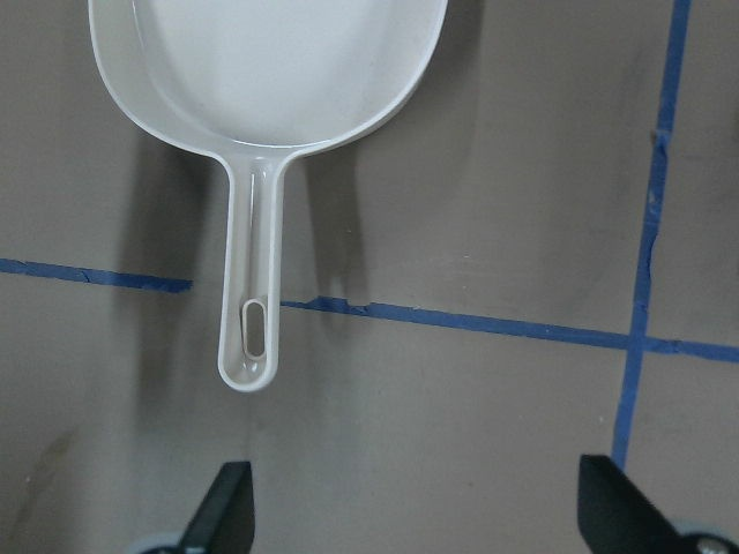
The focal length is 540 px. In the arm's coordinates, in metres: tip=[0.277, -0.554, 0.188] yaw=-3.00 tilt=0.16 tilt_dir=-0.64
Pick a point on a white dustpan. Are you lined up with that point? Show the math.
White dustpan: at (255, 85)
Spot straight below the gripper: (426, 363)
Offset right in the picture ~ -0.108 m
Offset up in the picture ~ 0.187 m
Picture right, in the arm's axes = (cos(yaw), sin(yaw)) = (cos(-3.00), sin(-3.00)) = (-0.990, -0.141)
Picture up, in the arm's axes = (-sin(yaw), cos(yaw)) = (0.141, -0.990)
Move = offset right * picture right + offset up * picture up = -0.108 * (-0.990, -0.141) + 0.187 * (0.141, -0.990) = (0.133, -0.170) m
New position = tip + move = (0.277, -0.554) + (0.133, -0.170) = (0.410, -0.724) m
Length of the move = sqrt(0.133**2 + (-0.170)**2) = 0.216 m
Lined up (within 0.02 m)? 0.216 >= 0.02, so no
